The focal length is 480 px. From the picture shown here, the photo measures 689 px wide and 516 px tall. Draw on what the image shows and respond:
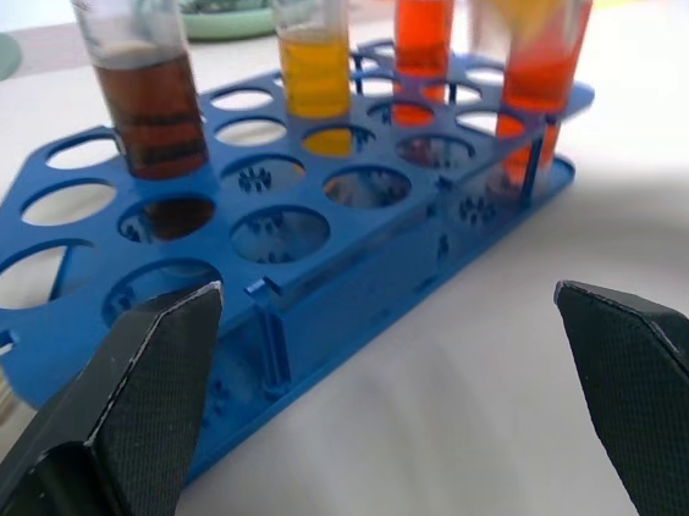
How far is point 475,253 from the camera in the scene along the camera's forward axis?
19.1 cm

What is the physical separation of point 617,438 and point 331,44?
0.536 ft

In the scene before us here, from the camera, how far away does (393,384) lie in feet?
0.479

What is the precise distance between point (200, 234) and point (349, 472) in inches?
2.97

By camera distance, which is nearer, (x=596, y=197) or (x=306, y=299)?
(x=306, y=299)

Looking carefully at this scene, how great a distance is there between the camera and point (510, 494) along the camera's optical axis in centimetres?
11.7

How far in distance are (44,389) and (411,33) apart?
0.717 feet

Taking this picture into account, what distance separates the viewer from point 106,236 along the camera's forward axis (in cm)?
13.6

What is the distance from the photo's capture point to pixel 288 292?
12.1 cm

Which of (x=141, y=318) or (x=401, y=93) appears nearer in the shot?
(x=141, y=318)

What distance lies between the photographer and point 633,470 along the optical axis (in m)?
0.078

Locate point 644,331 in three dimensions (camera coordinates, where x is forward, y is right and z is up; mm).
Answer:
(73, 46, -11)

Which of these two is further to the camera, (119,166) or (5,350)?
(119,166)

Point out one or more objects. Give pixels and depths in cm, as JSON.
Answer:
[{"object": "rack", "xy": [358, 267], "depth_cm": 13.9}]

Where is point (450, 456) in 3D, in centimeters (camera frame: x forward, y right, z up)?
(12.6, 2.8, -5.2)

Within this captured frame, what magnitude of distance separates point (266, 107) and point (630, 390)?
179mm

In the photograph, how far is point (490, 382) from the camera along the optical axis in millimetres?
144

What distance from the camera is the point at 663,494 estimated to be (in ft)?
0.229
